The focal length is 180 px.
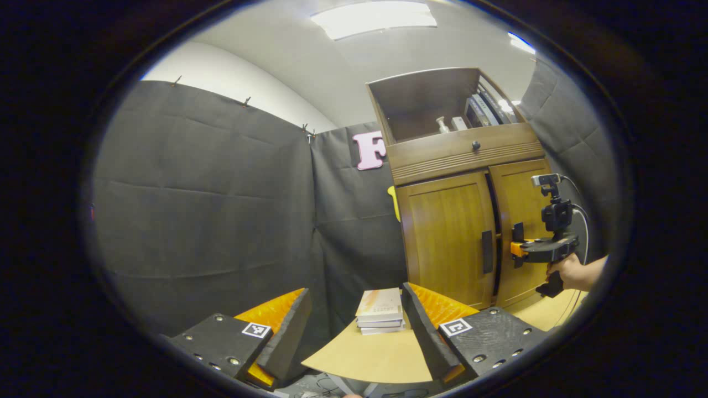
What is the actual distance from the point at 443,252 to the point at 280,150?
1256mm

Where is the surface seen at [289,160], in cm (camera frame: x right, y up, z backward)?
(-48.3, 34.8, -126.8)

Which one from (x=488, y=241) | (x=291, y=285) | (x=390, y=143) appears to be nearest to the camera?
(x=488, y=241)

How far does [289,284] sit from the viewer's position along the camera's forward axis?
0.96 m

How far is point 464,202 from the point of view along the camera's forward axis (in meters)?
0.43

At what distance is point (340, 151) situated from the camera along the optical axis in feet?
4.37

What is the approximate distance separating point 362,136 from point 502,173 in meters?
1.07

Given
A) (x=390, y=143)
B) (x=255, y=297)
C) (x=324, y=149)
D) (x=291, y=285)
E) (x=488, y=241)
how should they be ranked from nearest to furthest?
(x=488, y=241), (x=390, y=143), (x=255, y=297), (x=291, y=285), (x=324, y=149)

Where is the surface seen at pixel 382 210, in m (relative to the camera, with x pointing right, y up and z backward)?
(0.195, -0.076, -1.143)

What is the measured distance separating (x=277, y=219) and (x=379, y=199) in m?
0.68

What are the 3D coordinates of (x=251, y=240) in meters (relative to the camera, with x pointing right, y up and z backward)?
(-0.564, -0.254, -0.852)

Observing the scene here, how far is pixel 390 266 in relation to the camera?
3.527 feet

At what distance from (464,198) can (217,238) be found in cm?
103.8

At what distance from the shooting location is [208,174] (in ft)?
2.25

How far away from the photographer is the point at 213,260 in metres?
0.62

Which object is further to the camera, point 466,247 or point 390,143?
point 390,143

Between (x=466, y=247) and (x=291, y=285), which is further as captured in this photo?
(x=291, y=285)

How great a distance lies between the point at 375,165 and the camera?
1.23 m

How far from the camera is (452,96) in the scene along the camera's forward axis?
0.69m

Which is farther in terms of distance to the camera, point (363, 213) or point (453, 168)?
point (363, 213)

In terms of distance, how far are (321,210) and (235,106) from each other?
1.07 meters

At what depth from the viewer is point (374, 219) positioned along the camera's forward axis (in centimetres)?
114.2

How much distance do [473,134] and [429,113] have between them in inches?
21.34
